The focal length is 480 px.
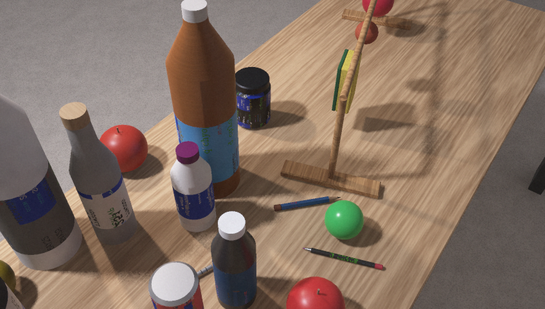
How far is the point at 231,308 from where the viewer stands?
62.2 cm

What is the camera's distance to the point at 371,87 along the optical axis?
95.5 centimetres

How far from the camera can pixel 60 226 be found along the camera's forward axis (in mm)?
632

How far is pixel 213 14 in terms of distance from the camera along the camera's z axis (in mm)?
2546

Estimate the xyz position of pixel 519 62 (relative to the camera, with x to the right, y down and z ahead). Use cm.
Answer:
(52.7, -19.5, 102.3)

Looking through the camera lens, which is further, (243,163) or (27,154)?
(243,163)

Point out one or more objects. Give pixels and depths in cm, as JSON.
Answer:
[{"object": "pen", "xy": [344, 258], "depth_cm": 67.9}, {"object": "bottle", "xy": [98, 178], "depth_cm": 59.5}, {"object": "ball", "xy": [344, 219], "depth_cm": 67.0}]

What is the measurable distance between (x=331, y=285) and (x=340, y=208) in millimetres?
124

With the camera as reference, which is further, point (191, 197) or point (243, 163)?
point (243, 163)

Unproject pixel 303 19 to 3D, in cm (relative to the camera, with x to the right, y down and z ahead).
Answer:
(7.3, -31.6, 112.7)

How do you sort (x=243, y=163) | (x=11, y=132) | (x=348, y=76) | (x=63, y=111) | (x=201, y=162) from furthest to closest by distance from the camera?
(x=243, y=163) > (x=348, y=76) > (x=201, y=162) > (x=63, y=111) > (x=11, y=132)

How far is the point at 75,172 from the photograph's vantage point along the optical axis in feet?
1.94

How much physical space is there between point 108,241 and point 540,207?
1.55 m

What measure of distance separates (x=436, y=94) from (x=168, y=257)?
0.60 m

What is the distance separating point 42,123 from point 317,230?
1602mm

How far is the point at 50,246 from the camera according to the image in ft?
2.09

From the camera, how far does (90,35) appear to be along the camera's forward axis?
2387mm

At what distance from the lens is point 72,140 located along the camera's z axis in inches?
22.15
